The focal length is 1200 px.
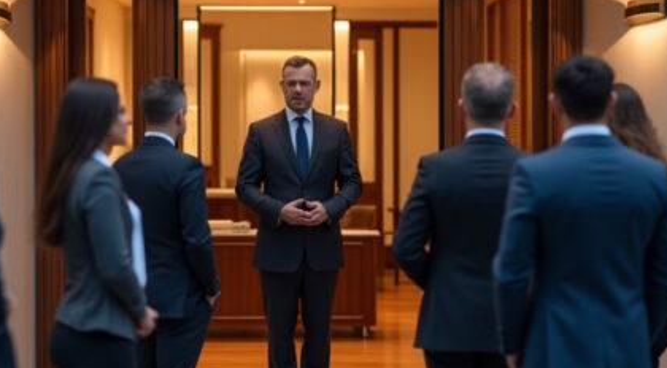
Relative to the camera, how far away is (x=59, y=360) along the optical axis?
3.23 m

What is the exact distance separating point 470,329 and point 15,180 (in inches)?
146

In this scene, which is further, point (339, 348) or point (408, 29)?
point (408, 29)

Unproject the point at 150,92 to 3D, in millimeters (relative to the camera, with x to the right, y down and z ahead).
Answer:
(-619, -308, 4038)

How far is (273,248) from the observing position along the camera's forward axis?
572cm

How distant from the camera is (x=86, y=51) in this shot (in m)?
7.12

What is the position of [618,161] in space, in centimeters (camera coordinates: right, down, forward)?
(69, -6, 292)

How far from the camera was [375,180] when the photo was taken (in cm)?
1442

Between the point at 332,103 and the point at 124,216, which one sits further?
the point at 332,103

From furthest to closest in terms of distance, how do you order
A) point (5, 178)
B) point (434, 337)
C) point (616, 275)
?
1. point (5, 178)
2. point (434, 337)
3. point (616, 275)

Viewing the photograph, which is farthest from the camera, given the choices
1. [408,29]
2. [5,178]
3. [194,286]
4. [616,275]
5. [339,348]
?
[408,29]

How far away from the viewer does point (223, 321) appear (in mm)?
8643

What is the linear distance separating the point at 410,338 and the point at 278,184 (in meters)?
3.45

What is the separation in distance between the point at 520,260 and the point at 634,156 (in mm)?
395

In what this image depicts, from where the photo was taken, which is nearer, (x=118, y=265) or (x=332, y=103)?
(x=118, y=265)

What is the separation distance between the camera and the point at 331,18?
1122 centimetres

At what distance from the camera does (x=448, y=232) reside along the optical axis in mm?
3451

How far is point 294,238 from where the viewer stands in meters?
5.72

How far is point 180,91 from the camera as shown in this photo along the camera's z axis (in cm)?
413

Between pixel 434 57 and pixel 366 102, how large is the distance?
99 cm

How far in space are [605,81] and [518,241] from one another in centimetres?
46

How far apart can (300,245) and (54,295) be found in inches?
74.6

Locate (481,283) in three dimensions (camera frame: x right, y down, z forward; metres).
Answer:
(0.43, 0.29, 3.46)
